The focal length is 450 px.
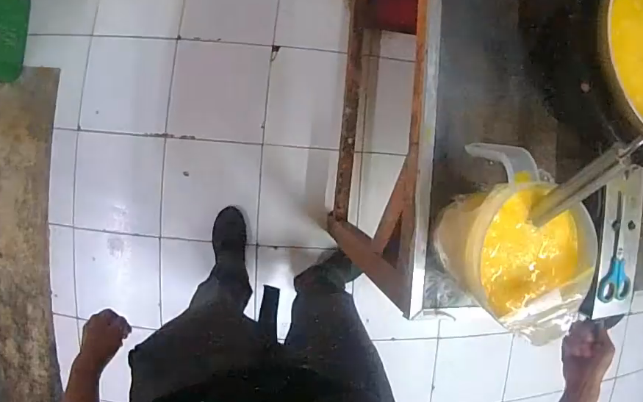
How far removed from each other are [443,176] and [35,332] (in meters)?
1.425

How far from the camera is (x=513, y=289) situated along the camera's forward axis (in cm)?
43.2

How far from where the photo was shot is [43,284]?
1.278m

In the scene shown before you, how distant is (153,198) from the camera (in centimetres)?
131.0

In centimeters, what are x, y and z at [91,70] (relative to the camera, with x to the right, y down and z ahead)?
(-74.6, -39.2, 126.7)

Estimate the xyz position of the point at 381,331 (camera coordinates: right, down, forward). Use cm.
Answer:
(18.6, 42.8, 142.5)

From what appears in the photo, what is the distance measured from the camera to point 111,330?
0.636 m

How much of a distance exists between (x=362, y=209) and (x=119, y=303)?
83.2cm

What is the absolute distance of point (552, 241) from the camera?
435 mm

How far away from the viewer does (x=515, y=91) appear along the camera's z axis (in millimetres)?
579

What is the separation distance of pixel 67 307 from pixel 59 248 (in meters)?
0.194

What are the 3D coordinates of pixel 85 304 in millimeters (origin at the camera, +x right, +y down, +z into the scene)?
(-768, 346, 1302)

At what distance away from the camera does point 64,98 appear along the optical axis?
125.4 cm

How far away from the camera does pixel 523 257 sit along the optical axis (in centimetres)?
43.0

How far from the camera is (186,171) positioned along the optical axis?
1.336m

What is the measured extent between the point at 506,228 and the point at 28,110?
4.782 feet

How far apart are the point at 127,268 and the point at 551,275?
1232mm
